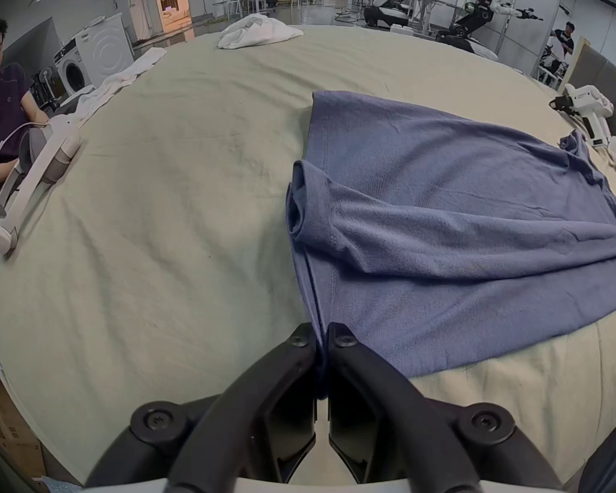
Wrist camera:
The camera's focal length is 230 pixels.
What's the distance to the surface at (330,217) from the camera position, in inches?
6.0 in.
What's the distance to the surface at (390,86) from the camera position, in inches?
11.3 in.
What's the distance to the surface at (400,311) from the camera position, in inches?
5.4 in.
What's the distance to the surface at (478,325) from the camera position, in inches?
5.1 in.
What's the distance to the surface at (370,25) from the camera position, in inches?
93.3 in.
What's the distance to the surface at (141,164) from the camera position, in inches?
8.5 in.
